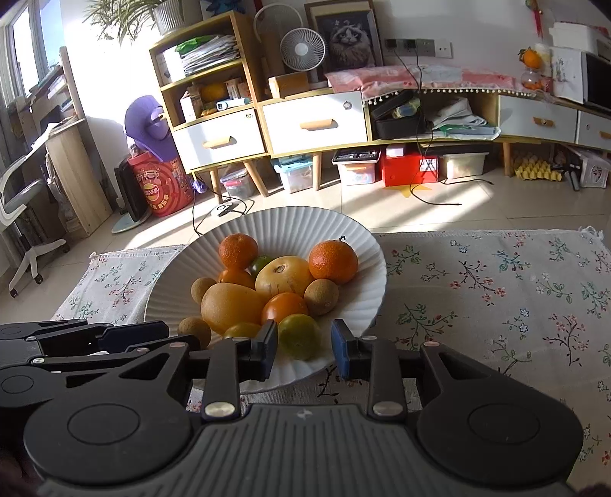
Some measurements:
Input: Does the point at [135, 338] sit beyond the 35 cm mark from the camera?
(A) Yes (B) No
Output: B
Input: Say whether the point at [395, 62] is located less than 60 cm from the camera that shot this.
(A) No (B) Yes
Output: A
Input: Estimate how far from the lens the point at [235, 252] is.
(A) 44.5 cm (B) 25.5 cm (C) 77.5 cm
Output: B
Input: closer one? the point at [391, 173] / the point at [414, 229]
(A) the point at [391, 173] (B) the point at [414, 229]
Output: B
Input: How far back from the lens is the point at [521, 114]?
(A) 78.0 cm (B) 54.9 cm (C) 110.9 cm (D) 157.6 cm
Output: A
Input: Need depth of the point at [300, 139] from the camera.
(A) 100.9 cm (B) 47.0 cm (C) 21.9 cm
Output: A
Input: dist the point at [391, 173] to the point at [521, 114]?
(A) 62.1 cm (B) 31.1 cm (C) 15.5 cm
Output: A
